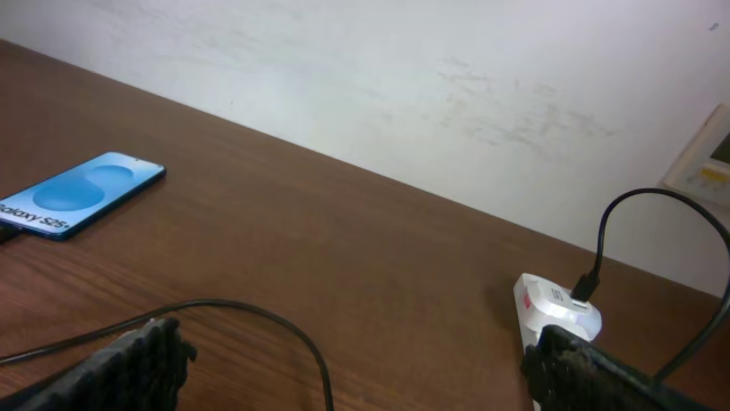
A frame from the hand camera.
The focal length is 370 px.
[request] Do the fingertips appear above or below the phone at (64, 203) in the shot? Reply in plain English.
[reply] The fingertips appear below the phone at (64, 203) in the shot.
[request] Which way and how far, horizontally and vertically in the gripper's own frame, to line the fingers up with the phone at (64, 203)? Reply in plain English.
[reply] It's 283 millimetres to the left and 73 millimetres down.
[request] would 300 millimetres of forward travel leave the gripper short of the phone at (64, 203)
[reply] No.
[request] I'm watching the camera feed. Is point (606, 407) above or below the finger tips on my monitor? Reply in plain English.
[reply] In the photo, point (606, 407) is below the finger tips.
